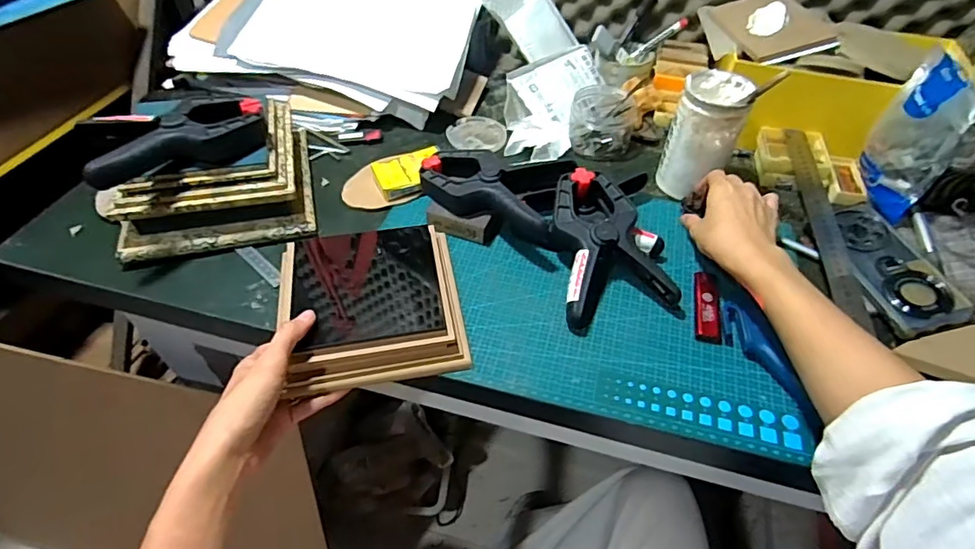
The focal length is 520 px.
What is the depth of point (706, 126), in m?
0.573
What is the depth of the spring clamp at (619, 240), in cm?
53.1
